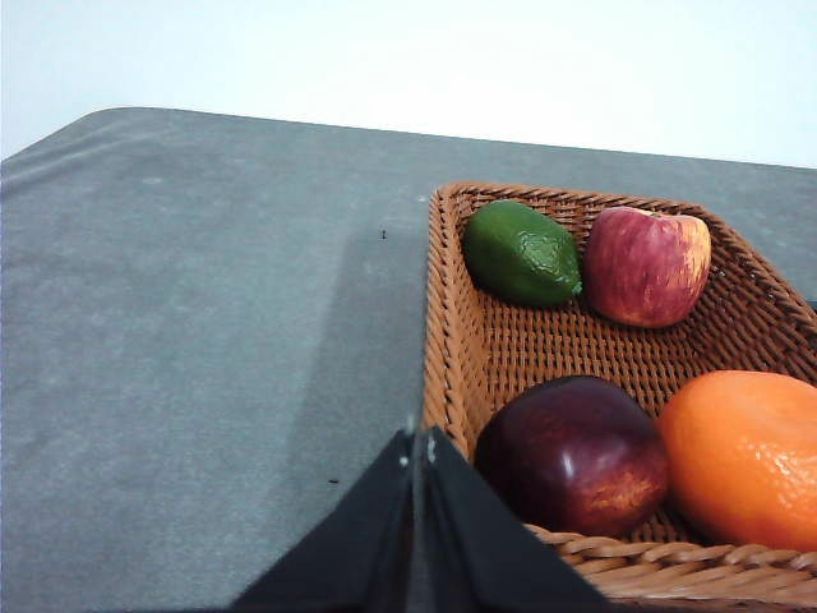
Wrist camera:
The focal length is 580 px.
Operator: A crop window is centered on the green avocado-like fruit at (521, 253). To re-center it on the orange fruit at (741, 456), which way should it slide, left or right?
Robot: Right.
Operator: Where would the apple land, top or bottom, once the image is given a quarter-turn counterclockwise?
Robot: Top.
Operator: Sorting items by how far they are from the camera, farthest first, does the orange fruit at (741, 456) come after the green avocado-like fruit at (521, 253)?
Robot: Yes.
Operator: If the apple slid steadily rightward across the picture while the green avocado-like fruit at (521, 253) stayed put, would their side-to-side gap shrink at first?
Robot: No.
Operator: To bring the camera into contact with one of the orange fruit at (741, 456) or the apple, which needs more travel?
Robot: The apple.
